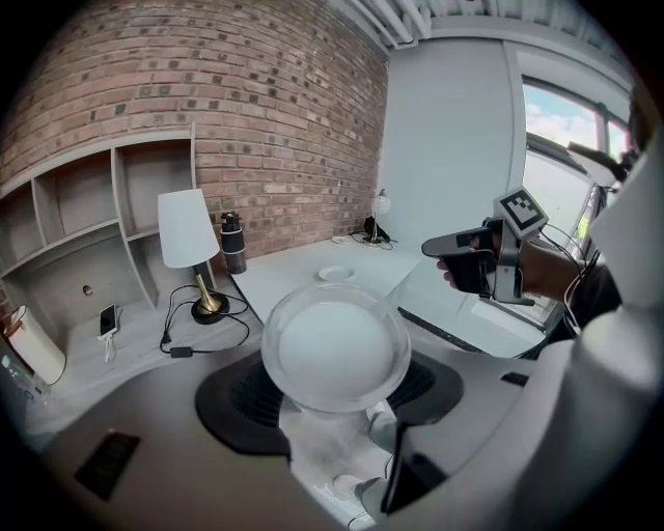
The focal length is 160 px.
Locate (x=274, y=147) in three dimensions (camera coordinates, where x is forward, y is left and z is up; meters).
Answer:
(0.615, 0.268, 0.536)

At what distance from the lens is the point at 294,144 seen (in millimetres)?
674

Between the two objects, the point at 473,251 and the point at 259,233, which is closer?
the point at 473,251

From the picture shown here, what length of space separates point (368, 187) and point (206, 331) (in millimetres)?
1430

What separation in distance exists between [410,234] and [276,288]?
1191 mm

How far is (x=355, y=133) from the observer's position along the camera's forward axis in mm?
920

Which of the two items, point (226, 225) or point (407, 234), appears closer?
point (226, 225)

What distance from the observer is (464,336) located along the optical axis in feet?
3.59

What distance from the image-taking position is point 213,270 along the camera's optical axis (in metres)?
0.60

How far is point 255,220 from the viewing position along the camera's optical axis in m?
0.70

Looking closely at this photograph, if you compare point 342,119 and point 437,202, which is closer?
point 342,119

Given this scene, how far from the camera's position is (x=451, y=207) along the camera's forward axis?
100.0cm

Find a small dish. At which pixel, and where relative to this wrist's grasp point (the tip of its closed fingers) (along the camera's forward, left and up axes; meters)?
(335, 273), offset (0.594, -0.009, 0.002)

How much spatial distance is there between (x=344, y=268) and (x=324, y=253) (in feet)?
0.70

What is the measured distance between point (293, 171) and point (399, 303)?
4.808ft

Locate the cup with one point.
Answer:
[335,351]

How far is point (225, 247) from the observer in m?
0.55

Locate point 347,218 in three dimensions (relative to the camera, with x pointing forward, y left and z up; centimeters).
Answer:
(121.5, -12.1, 34.8)

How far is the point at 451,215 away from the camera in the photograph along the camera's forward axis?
39.93 inches
